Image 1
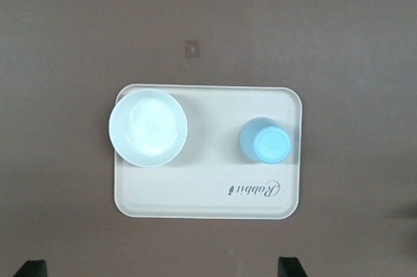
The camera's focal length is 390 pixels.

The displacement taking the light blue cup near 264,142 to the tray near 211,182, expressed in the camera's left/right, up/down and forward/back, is 70 millimetres to the left, 73 millimetres down and 96 millimetres forward.
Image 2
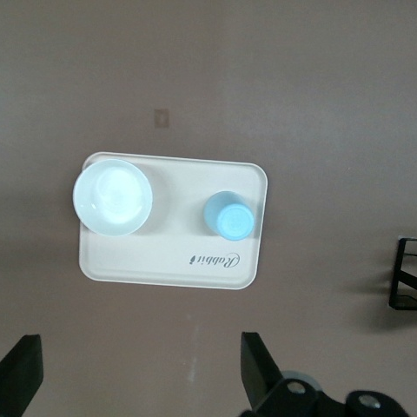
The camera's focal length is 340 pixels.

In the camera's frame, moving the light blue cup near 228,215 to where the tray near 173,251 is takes 75 millimetres to the left, 64 millimetres down and 92 millimetres forward.
